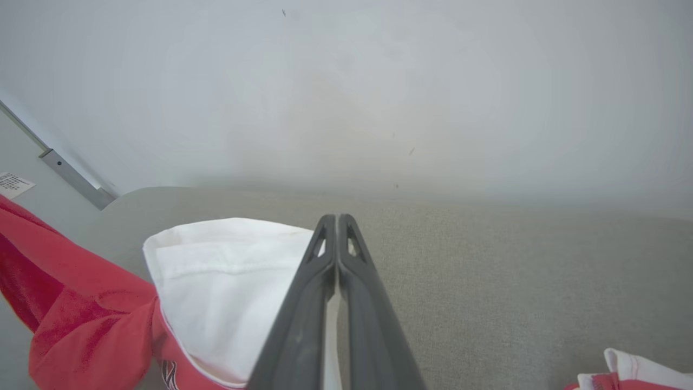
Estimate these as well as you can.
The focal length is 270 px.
Need depth of the spot at pixel (384, 182) from the camera. Use inches. Around 21.3 in.
Which is at less depth: the spot at pixel (568, 341) or the spot at pixel (446, 121)? The spot at pixel (568, 341) is closer.
For this image, determine the depth of the spot at pixel (228, 38). Use inches. Somewhere near 16.9 in.
Less than 30 in between the lens and the spot at pixel (217, 71)? yes
Let me know the depth of the spot at pixel (226, 174). Use inches. Maybe 26.6 in.
Between the spot at pixel (217, 71) and the spot at pixel (446, 121), how far is it (inches)? Straight line: 16.1 in.
What's the camera depth reading for the spot at pixel (564, 270) (inches)? It's about 12.0 in away.
